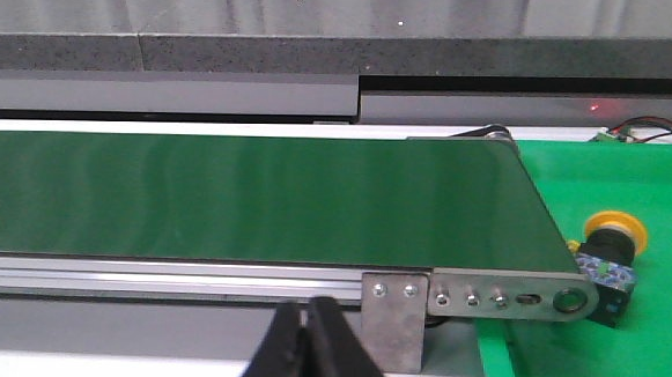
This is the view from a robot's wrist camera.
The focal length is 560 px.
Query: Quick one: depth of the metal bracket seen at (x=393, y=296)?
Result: about 29.3 centimeters
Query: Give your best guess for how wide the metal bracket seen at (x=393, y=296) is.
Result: about 3.2 centimeters
